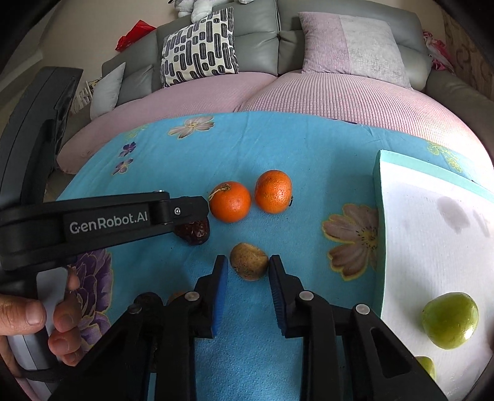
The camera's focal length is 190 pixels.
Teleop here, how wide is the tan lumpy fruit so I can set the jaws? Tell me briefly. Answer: Close to 2.6 cm.
